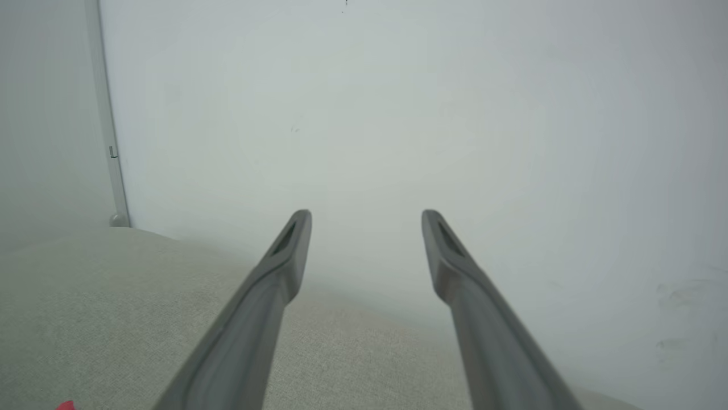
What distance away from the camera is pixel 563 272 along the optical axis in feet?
1.533

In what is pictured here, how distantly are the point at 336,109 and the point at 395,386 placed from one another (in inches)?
18.67

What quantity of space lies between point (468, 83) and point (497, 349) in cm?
48.2

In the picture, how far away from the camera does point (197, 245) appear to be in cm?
82.0

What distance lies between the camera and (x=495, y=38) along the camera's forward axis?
16.92 inches

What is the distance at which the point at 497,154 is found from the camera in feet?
1.528

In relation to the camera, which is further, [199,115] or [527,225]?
[199,115]

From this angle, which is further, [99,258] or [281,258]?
[99,258]

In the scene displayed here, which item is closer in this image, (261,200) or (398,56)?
(398,56)

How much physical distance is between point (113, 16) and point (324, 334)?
1028 mm

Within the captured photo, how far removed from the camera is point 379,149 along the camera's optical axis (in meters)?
0.541

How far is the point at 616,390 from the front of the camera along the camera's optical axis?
0.471 meters

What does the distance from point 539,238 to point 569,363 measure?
0.247m

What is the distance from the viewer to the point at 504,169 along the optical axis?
0.467 meters

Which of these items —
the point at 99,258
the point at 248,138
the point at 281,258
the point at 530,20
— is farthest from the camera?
the point at 248,138

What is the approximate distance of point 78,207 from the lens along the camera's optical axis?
0.815 m

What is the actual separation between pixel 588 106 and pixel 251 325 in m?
0.526

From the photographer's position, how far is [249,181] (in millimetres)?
685

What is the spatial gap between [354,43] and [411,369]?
53.7cm

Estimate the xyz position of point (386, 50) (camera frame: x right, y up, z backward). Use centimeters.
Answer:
(4.4, 27.2, -49.5)

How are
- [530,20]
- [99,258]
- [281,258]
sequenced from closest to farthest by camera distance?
[281,258] → [530,20] → [99,258]

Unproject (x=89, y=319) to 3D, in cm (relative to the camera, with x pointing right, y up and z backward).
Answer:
(-35.6, -15.3, -34.7)

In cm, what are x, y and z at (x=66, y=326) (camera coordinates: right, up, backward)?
(-37.2, -15.7, -33.0)
